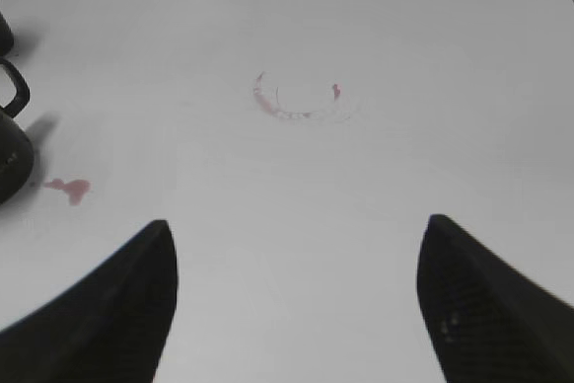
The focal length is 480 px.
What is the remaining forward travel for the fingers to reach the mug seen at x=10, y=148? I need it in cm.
24.7 centimetres

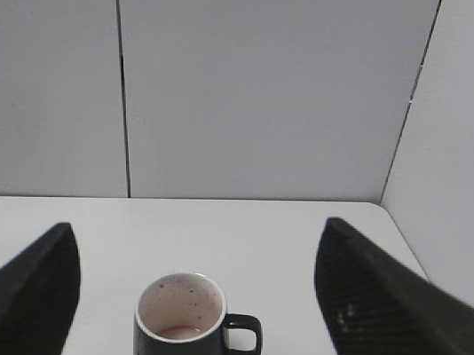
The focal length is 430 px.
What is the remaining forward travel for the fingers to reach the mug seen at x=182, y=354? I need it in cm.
15.4 centimetres

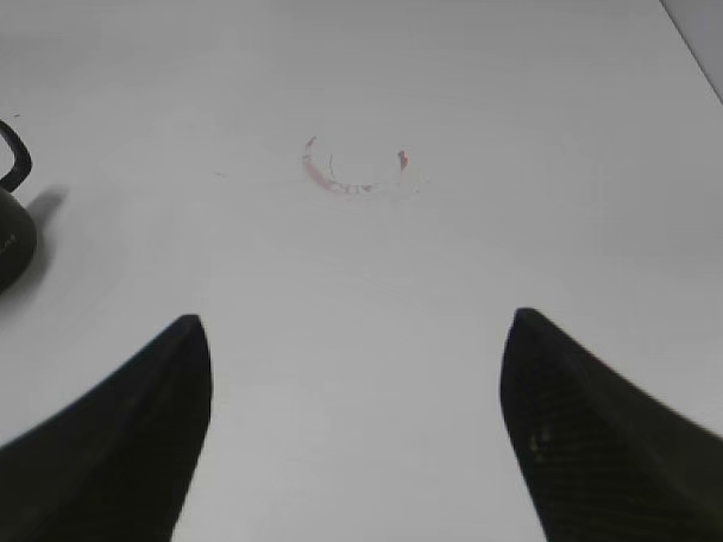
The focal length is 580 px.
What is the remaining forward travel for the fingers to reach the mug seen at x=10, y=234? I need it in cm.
24.6 centimetres

